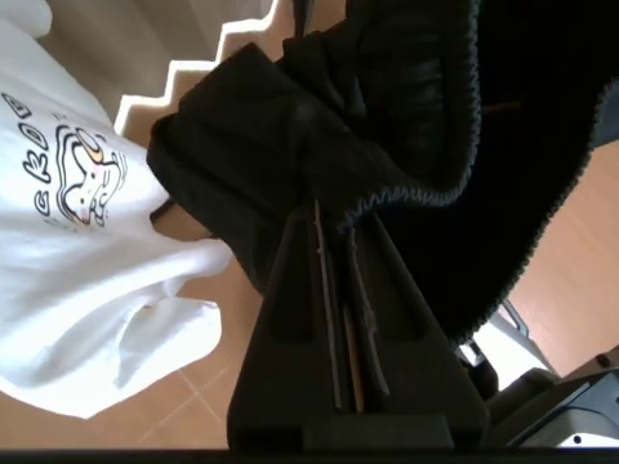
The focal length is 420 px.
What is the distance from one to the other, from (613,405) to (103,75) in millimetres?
1120

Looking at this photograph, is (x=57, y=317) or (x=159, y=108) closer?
(x=57, y=317)

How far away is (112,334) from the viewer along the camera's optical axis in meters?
0.334

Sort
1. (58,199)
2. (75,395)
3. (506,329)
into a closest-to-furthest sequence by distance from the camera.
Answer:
1. (75,395)
2. (58,199)
3. (506,329)

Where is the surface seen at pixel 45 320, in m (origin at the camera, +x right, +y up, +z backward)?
(-0.180, -0.060, -0.280)

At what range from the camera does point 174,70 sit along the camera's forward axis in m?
1.181

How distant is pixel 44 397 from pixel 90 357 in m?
0.041

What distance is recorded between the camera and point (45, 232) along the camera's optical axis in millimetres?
367

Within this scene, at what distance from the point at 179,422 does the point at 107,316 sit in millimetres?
999

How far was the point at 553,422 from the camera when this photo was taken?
0.401 meters

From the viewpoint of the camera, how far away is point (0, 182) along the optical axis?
1.138 ft

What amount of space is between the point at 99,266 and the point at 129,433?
3.410ft

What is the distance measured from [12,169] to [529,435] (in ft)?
1.772

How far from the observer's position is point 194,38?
1111 mm

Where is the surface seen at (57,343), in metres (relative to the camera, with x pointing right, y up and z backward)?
(-0.179, -0.079, -0.291)

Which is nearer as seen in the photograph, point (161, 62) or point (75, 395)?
point (75, 395)

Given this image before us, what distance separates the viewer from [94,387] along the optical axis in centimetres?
29.6

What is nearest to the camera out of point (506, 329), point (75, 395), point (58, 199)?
point (75, 395)

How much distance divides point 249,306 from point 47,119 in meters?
0.870

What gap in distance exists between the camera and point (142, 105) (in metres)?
1.210

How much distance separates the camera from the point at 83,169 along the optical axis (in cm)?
49.5

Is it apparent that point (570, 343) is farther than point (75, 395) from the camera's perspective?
Yes

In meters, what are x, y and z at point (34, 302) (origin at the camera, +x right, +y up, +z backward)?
(-0.189, -0.048, -0.281)
